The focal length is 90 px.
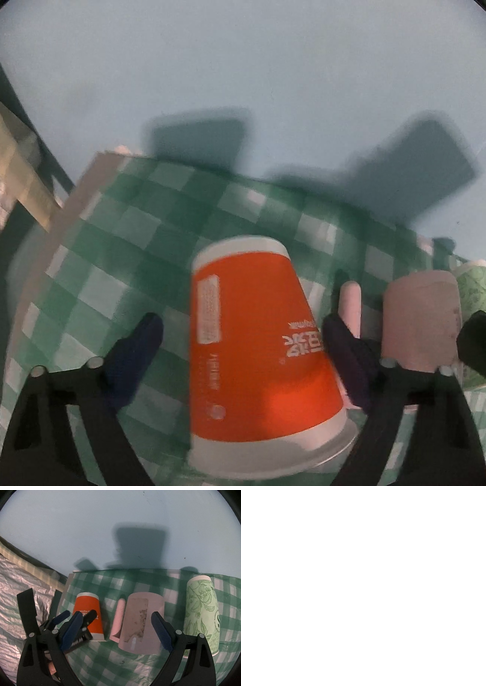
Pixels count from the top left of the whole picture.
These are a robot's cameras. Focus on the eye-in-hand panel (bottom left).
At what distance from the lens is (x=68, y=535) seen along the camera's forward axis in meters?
0.16

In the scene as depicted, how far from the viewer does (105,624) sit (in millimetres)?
214

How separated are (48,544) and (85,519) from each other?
169 mm

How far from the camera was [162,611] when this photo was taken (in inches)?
5.04

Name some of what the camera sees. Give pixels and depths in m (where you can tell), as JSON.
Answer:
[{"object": "green floral paper cup", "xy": [202, 615]}, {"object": "pale blue wall", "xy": [120, 527], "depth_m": 0.128}, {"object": "pink mug", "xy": [141, 621], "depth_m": 0.119}]

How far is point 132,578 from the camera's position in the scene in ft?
0.75

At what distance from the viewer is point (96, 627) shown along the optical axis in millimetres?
170

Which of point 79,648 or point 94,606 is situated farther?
point 79,648

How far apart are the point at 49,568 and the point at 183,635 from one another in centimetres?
55.4

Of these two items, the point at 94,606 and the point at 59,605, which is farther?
the point at 59,605

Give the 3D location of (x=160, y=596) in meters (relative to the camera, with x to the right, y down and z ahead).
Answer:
(0.067, 0.013, 0.133)

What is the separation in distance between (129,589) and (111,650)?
0.15m

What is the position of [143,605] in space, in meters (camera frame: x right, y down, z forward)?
(0.037, 0.025, 0.127)

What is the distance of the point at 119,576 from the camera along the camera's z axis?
0.25 metres

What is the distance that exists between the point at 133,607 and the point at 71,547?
20.7 centimetres

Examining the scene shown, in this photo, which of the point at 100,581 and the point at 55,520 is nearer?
the point at 55,520

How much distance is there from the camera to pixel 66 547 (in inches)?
8.15

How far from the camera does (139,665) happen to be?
14.4cm
